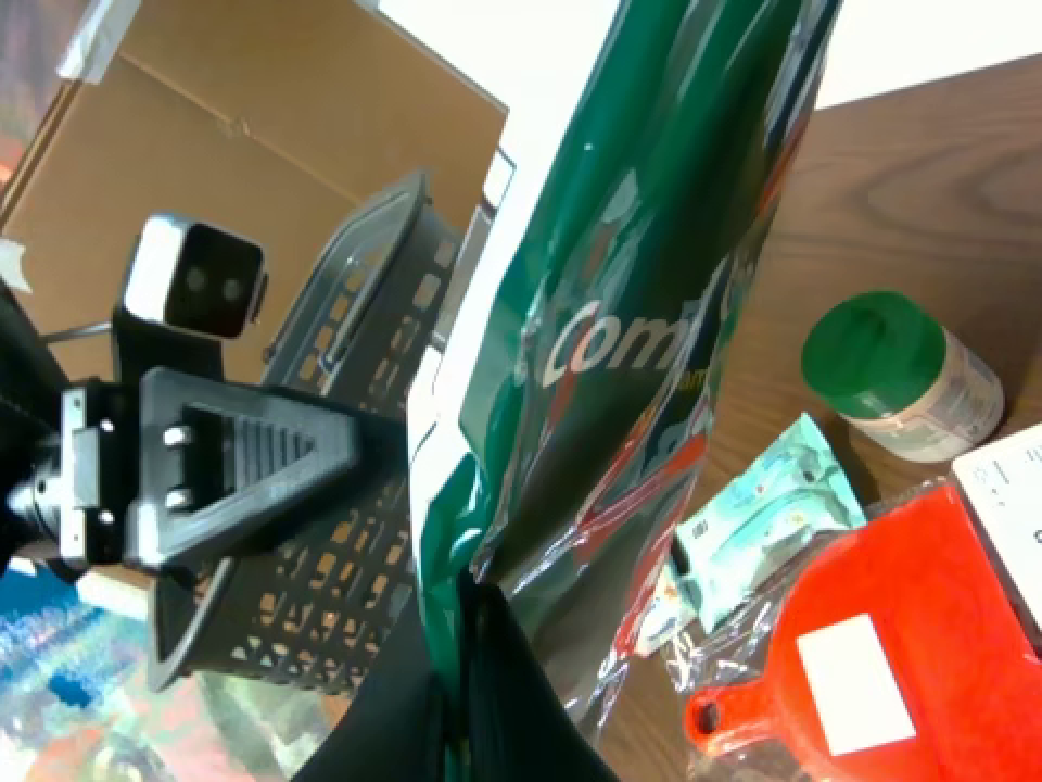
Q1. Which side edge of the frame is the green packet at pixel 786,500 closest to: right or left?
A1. right

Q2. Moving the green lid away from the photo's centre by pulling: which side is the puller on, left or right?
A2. right

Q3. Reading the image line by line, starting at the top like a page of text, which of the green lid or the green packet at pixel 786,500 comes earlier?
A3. the green lid

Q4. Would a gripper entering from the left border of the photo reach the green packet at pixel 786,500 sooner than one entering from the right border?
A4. no

